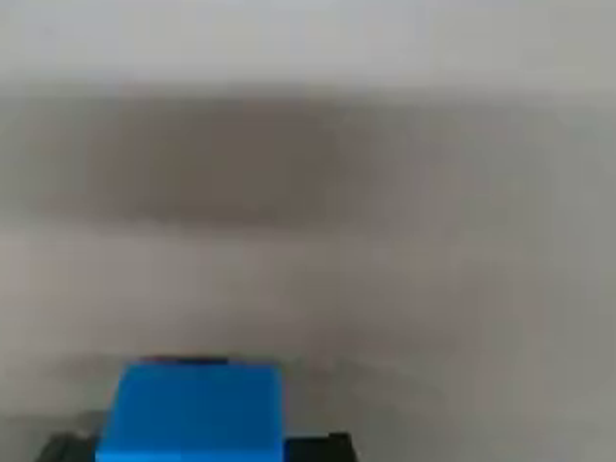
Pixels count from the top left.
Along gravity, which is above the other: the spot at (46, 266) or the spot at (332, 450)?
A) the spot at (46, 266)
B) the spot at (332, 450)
B) the spot at (332, 450)

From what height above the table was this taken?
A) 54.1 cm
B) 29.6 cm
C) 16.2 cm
C) 16.2 cm

